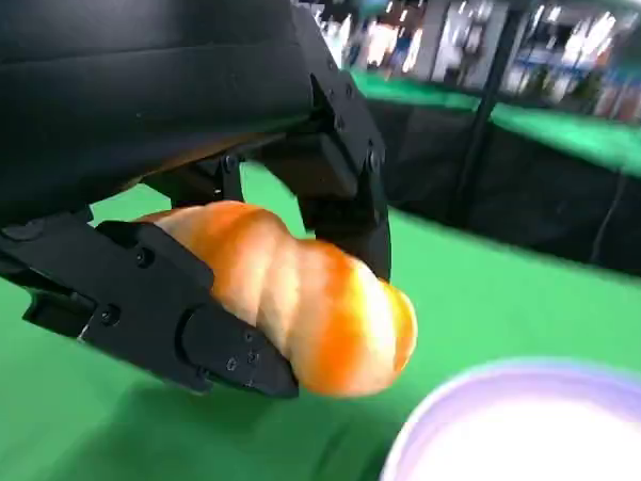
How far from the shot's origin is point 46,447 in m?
0.144

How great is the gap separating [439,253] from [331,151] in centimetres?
25.9

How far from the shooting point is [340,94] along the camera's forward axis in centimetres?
12.4

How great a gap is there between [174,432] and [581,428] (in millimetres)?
168

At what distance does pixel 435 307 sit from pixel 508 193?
0.544 metres

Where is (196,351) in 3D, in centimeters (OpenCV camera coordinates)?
(-2.9, 2.6, 9.8)

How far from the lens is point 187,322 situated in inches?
3.76

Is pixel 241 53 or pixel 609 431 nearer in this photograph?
pixel 241 53

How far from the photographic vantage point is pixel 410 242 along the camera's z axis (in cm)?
37.5

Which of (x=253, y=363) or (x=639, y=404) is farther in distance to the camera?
(x=639, y=404)

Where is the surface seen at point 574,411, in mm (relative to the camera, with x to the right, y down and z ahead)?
(112, 76, 184)

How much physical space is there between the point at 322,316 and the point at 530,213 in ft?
2.334

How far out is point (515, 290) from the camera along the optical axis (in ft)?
1.025

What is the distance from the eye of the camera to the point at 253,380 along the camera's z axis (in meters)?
0.116

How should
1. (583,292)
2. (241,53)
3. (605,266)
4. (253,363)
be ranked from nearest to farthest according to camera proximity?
(241,53), (253,363), (583,292), (605,266)

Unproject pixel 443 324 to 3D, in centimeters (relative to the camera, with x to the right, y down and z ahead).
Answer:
(7.4, 5.1, 25.5)

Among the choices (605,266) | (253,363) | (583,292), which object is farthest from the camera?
(605,266)

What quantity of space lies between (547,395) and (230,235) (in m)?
0.161

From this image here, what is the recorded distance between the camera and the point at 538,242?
734mm

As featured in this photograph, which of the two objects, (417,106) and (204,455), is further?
(417,106)

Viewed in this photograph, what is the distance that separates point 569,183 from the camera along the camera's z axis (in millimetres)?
693

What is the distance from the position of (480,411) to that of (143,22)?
179 mm

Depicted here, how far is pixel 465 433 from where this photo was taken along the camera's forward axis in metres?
0.166
